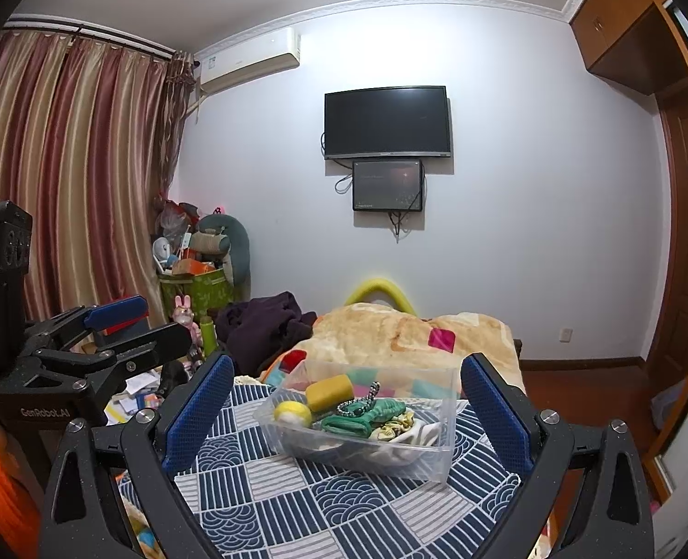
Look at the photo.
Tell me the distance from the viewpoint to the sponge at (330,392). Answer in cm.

approx. 35.5 centimeters

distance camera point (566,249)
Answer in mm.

approx. 1303 millimeters

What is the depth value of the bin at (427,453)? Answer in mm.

approx. 252 millimeters

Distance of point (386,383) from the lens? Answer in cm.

approx. 42.7 centimeters

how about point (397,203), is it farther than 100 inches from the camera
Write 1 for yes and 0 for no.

0

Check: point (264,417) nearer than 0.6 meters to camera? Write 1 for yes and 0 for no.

1

